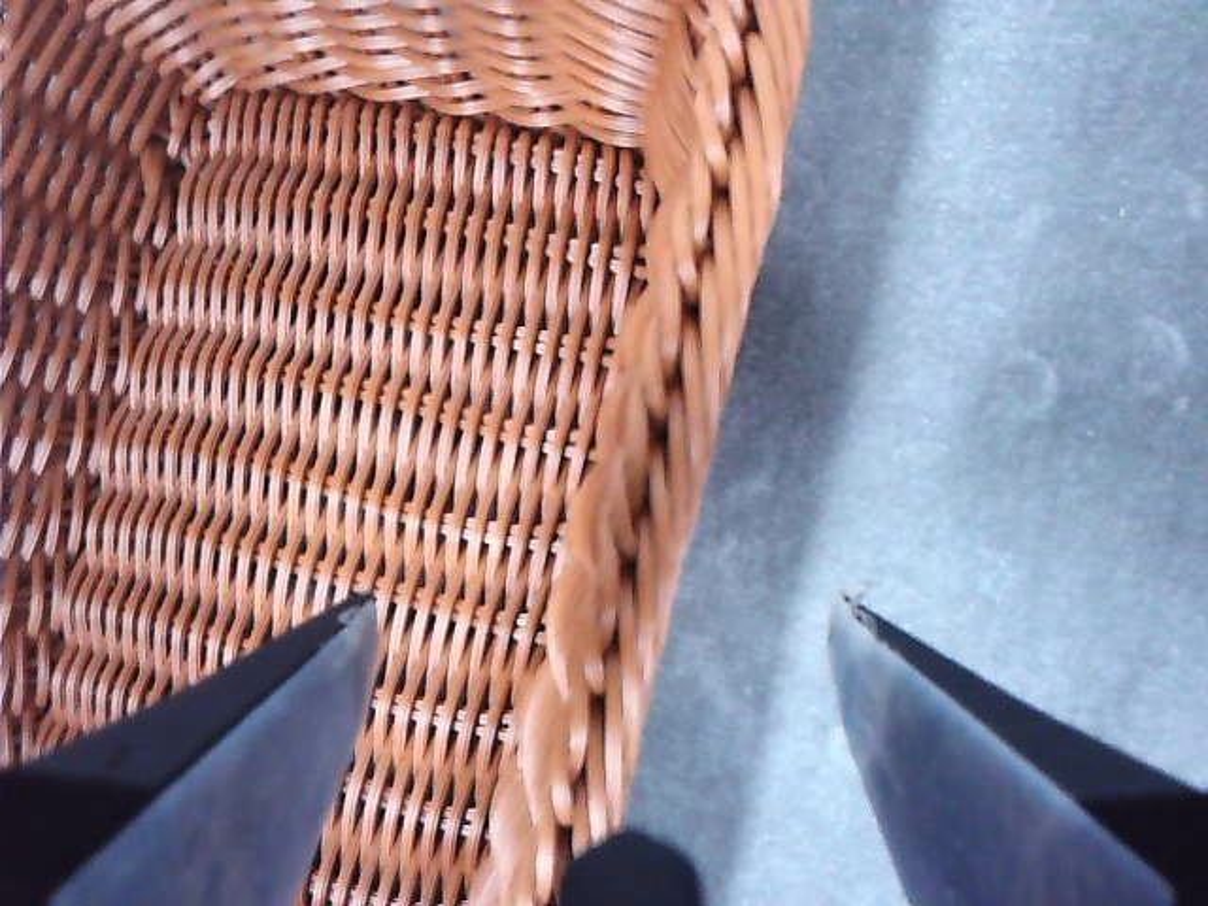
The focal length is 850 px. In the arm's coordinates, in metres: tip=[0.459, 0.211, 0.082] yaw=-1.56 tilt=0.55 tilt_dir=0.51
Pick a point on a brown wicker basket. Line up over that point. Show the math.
Brown wicker basket: at (380, 282)
Where the gripper would land: (618, 614)
Gap right in the image ~ -0.072 m
Gap up in the image ~ 0.073 m
Image right, in the arm's axes = (cos(yaw), sin(yaw)) = (cos(-1.56), sin(-1.56)) = (0.011, -1.000)
Image up, in the arm's axes = (-sin(yaw), cos(yaw)) = (1.000, 0.011)
Move = gap right * image right + gap up * image up = -0.072 * (0.011, -1.000) + 0.073 * (1.000, 0.011) = (0.072, 0.073) m
New position = tip + move = (0.459, 0.211) + (0.072, 0.073) = (0.531, 0.284) m
Length of the move = sqrt(0.072**2 + 0.073**2) = 0.103 m
Lined up to begin with (within 0.02 m)? 0.103 >= 0.02, so no
